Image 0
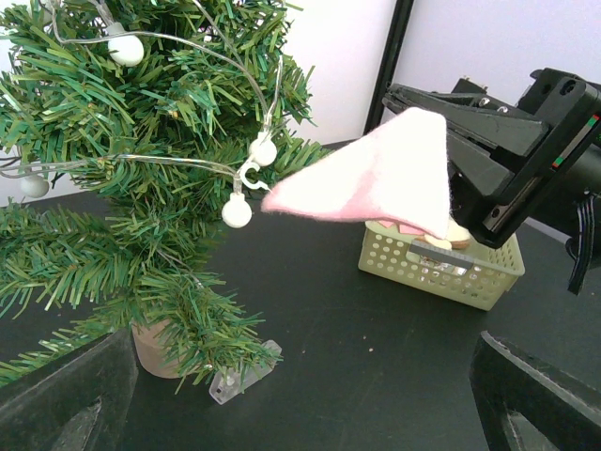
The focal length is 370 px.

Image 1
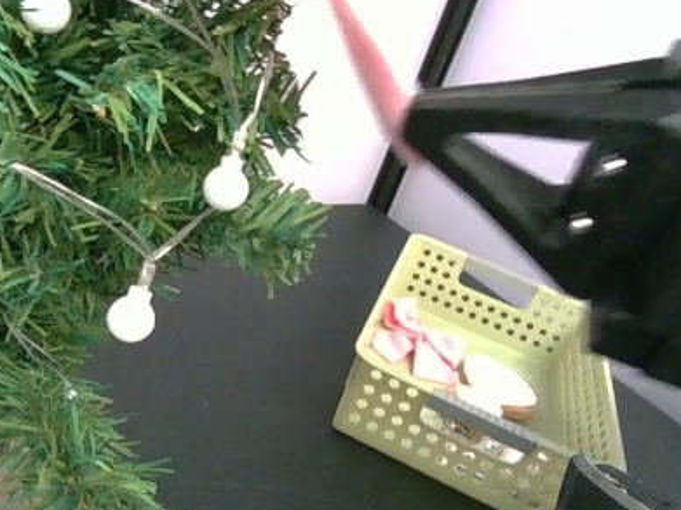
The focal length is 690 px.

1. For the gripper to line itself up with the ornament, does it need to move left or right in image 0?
Left
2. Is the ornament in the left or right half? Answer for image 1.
Left
